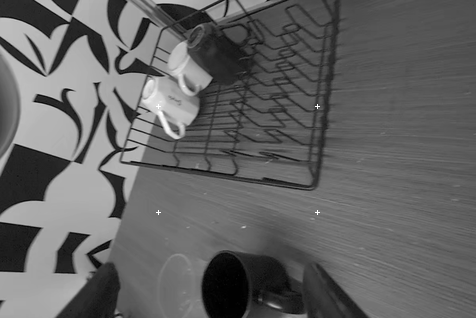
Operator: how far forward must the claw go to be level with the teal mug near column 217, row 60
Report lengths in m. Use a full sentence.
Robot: The along-axis distance from the fingertips to the teal mug near column 217, row 60 works out to 0.433 m.
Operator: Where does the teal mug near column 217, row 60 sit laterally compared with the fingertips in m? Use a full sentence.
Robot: Centering the tool tip on the teal mug near column 217, row 60 calls for a sideways translation of 0.003 m left.
